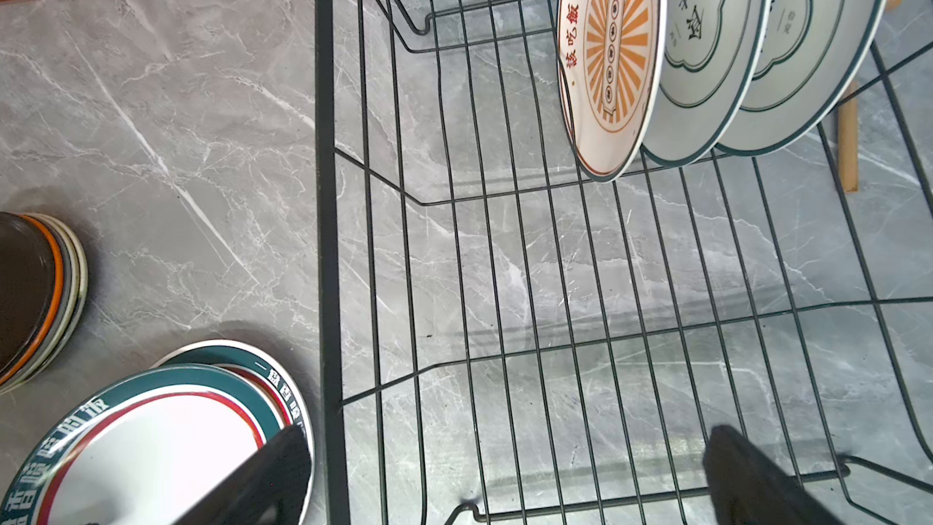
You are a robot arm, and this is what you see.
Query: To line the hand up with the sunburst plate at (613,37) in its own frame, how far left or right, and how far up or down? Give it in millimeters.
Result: 66 millimetres to the right and 74 millimetres up
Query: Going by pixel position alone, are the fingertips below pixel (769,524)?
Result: no
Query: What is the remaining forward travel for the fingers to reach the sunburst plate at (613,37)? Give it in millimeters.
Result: 203 millimetres
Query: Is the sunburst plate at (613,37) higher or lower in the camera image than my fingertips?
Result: higher
